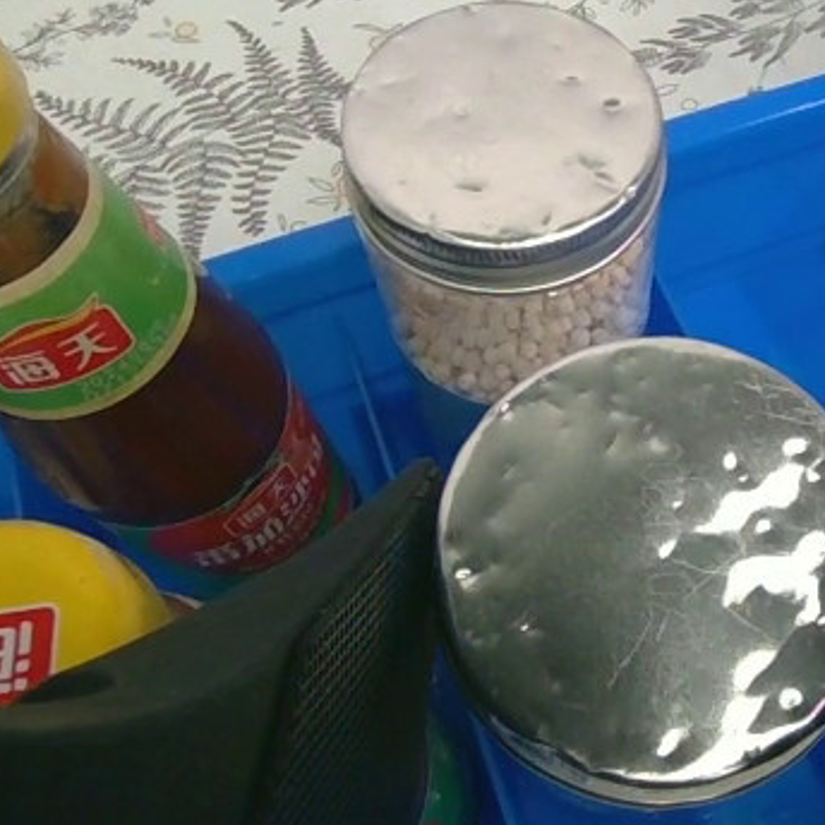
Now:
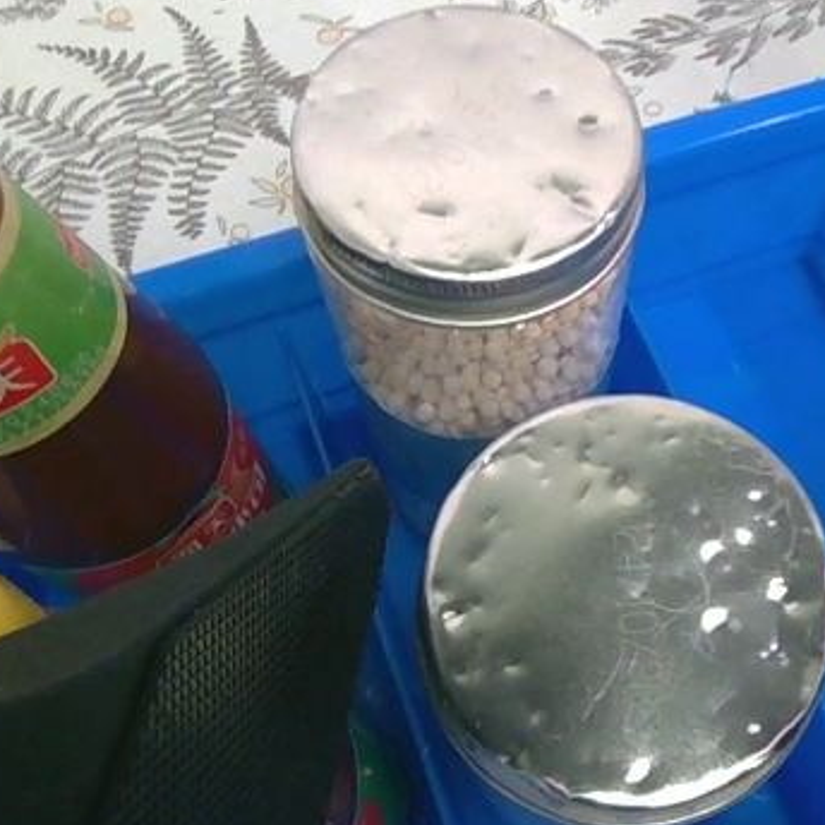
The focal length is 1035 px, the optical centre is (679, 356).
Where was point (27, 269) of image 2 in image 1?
[109, 243]
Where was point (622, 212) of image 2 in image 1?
[643, 186]
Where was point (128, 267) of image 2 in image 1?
[197, 257]
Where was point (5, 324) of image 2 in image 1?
[91, 292]
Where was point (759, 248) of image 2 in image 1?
[790, 234]
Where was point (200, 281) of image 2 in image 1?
[262, 267]
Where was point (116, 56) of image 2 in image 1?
[184, 67]
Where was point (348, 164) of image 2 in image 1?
[392, 146]
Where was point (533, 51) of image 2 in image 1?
[561, 41]
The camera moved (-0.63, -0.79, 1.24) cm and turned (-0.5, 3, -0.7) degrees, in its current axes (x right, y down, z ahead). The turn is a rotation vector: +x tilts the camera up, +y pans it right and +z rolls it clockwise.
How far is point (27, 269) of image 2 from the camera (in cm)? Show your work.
In image 1: (109, 243)
Lens distortion: small
Corrected for the turn = (109, 243) rotated by (0.5, -3, 0.7) degrees = (37, 223)
Disparity in y = 223 - 269 = -46 px
Pixels from centre = 223 - 356 = -133 px
Depth = (focal length × move down - pixels from centre × move ahead) / disparity = (1035 × (-0.79) - (-133) × 1.24) / (-46) = (-817.65 - (-164.92)) / (-46) = -652.73 / (-46) = 14.2 cm
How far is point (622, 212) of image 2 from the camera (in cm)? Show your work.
In image 1: (643, 186)
Lens distortion: small
Corrected for the turn = (643, 186) rotated by (0.5, -3, 0.7) degrees = (591, 175)
Disparity in y = 175 - 212 = -37 px
Pixels from centre = 175 - 356 = -181 px
Depth = (focal length × move down - pixels from centre × move ahead) / disparity = (1035 × (-0.79) - (-181) × 1.24) / (-37) = (-817.65 - (-224.44)) / (-37) = -593.21 / (-37) = 16.0 cm
